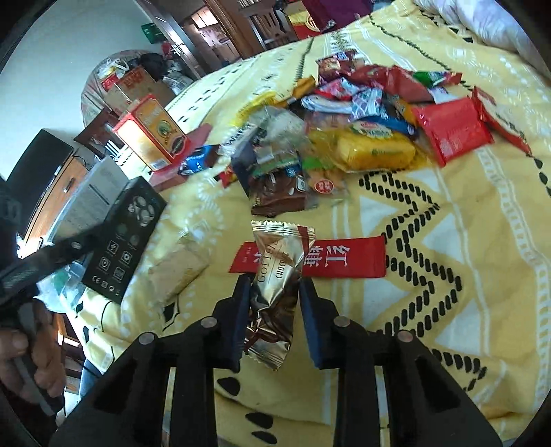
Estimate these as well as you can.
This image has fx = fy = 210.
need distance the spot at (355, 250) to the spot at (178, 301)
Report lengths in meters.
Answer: Around 0.167 meters.
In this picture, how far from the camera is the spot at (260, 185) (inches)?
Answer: Around 8.4 inches.
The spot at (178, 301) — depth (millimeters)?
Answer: It's 183 millimeters away.
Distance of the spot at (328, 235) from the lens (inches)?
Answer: The spot at (328, 235) sits about 6.6 inches away.
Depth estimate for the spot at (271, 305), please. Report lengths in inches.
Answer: It's roughly 4.3 inches from the lens.
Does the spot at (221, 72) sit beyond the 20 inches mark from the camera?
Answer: yes
